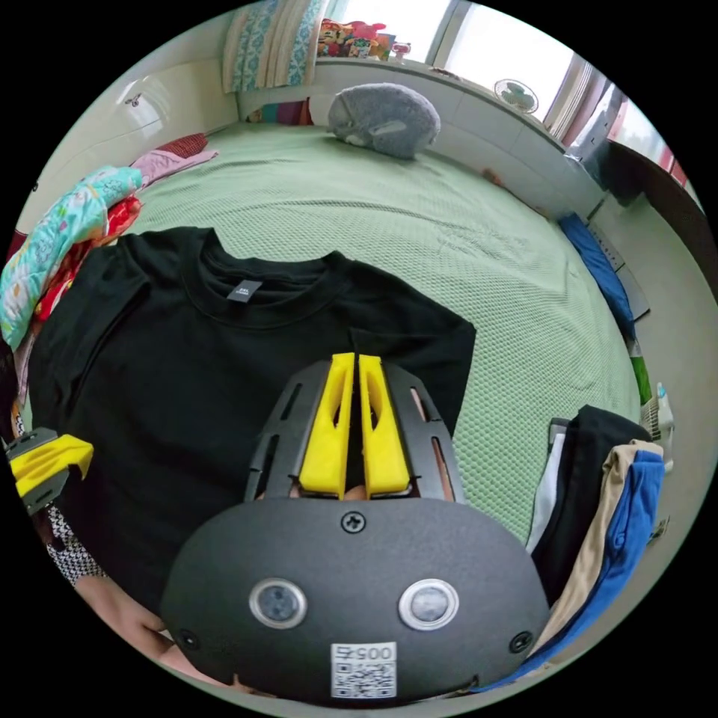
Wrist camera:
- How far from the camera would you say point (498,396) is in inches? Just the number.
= 8.5
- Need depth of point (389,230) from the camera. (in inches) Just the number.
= 11.8
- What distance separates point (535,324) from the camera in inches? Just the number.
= 11.0
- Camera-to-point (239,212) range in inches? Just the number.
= 10.5
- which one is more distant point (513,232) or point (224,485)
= point (513,232)
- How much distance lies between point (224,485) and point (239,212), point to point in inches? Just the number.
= 15.5
